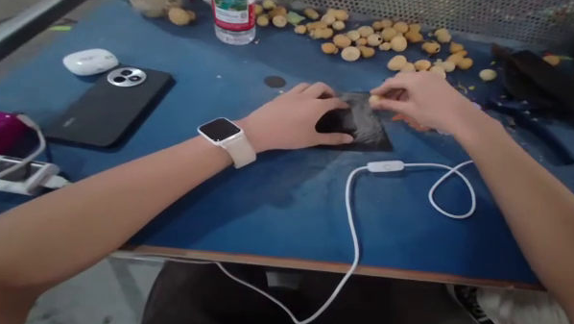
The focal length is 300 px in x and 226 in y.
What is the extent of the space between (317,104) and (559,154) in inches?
14.67

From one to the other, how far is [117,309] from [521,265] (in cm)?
111.8

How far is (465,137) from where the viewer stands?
1.051 feet

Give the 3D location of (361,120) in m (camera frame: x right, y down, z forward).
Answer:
(0.105, -0.078, 0.405)

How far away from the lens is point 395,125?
1.328 feet

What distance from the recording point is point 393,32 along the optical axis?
504 mm

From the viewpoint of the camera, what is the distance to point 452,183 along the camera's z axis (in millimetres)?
365

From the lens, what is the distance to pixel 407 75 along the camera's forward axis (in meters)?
0.368

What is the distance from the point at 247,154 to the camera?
295 millimetres

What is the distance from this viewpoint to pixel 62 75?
40.9 cm

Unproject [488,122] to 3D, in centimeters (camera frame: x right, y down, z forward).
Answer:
(22.6, -5.8, 31.3)

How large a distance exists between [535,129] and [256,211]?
0.444 metres

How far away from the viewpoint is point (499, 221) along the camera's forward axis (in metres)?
0.340

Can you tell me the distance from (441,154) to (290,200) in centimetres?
21.7

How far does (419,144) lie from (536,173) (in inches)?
5.26

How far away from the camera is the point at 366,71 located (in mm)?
468

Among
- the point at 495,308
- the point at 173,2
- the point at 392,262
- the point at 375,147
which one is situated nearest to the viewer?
the point at 392,262

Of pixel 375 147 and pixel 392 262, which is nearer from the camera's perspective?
pixel 392 262

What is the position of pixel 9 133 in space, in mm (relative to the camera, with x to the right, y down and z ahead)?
(-288, -42, 333)

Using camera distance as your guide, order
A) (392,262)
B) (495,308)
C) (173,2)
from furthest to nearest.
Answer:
(495,308) > (173,2) > (392,262)

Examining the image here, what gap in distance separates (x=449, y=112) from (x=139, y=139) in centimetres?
36.4

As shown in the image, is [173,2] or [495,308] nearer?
[173,2]

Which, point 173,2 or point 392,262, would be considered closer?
point 392,262
